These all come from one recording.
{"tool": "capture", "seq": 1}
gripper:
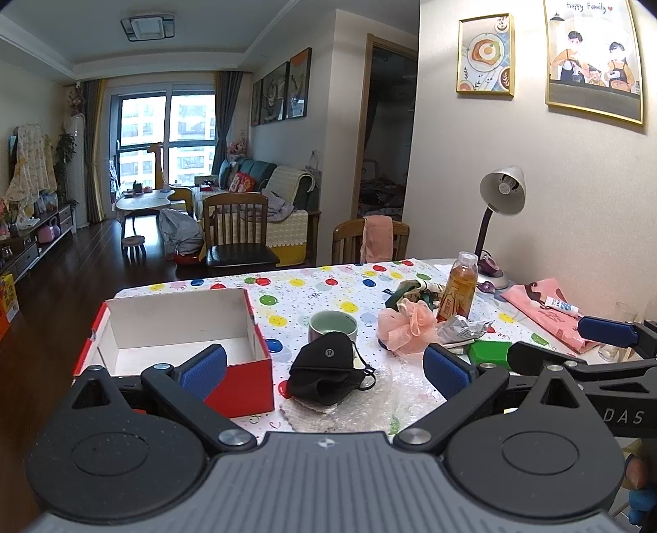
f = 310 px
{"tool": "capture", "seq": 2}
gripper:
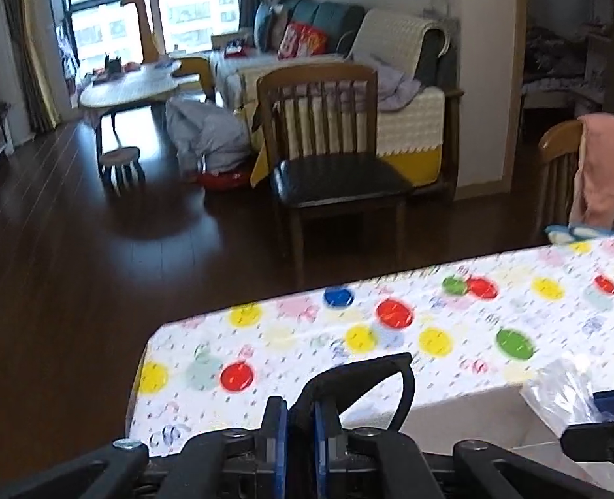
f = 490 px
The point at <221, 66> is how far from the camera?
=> Approximately 354.5 cm.
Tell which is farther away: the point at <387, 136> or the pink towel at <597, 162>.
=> It would be the point at <387, 136>.
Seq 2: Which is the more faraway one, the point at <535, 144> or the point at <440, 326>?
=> The point at <535, 144>, I'd say.
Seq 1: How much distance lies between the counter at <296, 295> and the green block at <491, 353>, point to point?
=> It's about 47.0 cm.
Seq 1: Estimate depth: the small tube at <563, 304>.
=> About 74.7 cm from the camera.
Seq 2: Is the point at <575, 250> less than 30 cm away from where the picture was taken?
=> nope
